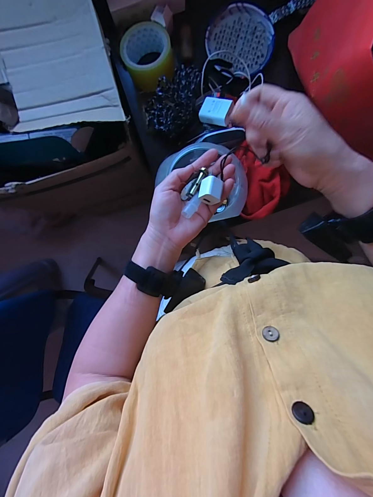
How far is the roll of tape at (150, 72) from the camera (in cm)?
48.7
